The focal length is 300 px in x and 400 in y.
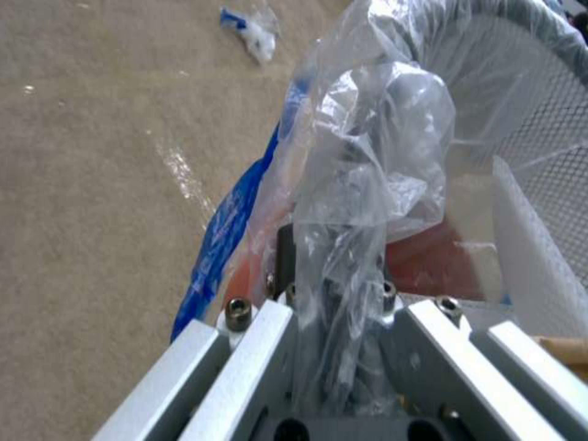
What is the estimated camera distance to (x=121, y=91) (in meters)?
0.557

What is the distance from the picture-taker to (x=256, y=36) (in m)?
0.844

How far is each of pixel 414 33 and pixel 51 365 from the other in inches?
16.13

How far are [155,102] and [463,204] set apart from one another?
57.0 cm

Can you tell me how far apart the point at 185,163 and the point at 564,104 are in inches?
20.69

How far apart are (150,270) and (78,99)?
0.899 feet

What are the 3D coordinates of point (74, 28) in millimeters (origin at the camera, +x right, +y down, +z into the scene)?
(-429, -279, 575)

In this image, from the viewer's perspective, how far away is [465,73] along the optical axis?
0.142 metres

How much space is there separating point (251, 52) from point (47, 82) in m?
0.502

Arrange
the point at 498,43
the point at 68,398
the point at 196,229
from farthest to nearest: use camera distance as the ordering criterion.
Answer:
the point at 196,229 > the point at 68,398 > the point at 498,43

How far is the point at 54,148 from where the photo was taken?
439 millimetres

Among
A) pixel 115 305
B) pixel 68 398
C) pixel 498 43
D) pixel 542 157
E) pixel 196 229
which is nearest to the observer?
pixel 498 43

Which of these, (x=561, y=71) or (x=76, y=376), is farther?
(x=76, y=376)

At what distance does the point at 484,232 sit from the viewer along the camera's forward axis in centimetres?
21.1

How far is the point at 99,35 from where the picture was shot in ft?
1.962

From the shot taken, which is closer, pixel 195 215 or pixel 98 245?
pixel 98 245

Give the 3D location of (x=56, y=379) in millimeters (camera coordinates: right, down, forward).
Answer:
(-255, 128, 316)

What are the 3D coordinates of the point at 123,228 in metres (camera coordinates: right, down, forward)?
(-0.250, 0.009, 0.434)

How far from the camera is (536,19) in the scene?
128 millimetres

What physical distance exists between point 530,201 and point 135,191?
49.4 cm

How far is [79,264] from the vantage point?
382 mm

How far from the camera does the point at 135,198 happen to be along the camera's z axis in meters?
0.465
